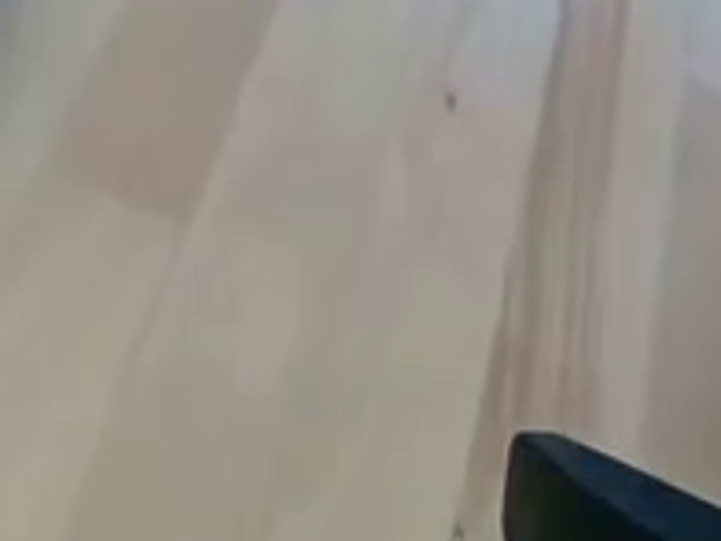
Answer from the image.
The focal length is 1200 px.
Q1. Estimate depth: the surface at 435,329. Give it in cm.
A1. 35.4 cm

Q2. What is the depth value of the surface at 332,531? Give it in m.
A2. 0.312 m

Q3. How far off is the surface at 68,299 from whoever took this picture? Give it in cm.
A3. 31.8 cm

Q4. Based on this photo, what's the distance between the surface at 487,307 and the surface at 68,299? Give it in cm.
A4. 12.4 cm

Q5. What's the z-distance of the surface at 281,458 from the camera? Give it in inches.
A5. 12.5 in

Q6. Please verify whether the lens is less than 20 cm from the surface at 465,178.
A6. no

